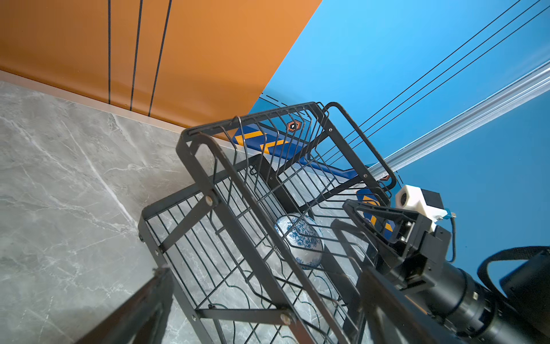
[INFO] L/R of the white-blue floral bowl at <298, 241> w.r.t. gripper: right
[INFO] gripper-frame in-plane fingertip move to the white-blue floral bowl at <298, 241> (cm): right by 8 and down by 25
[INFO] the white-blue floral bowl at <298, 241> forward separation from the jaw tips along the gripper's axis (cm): 27
